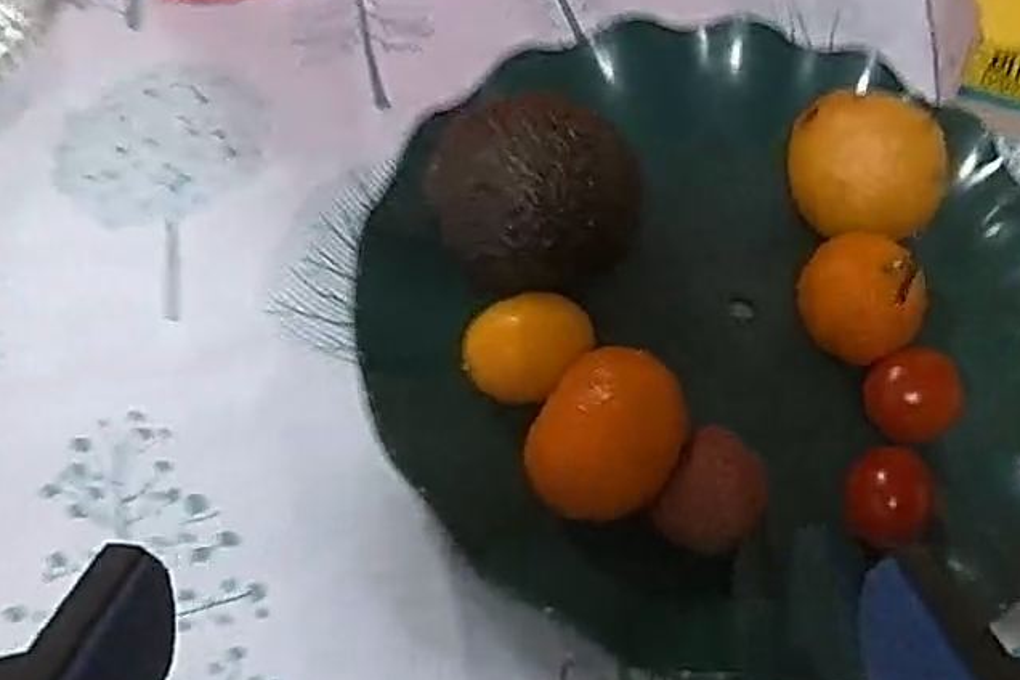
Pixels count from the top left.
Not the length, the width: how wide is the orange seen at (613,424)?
3.7 cm
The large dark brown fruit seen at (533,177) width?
6.2 cm
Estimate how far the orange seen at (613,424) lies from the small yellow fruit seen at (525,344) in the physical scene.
3.9 cm
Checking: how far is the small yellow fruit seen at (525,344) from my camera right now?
27.1 cm
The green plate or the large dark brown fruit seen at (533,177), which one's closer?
the large dark brown fruit
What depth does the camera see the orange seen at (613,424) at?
24.5 cm
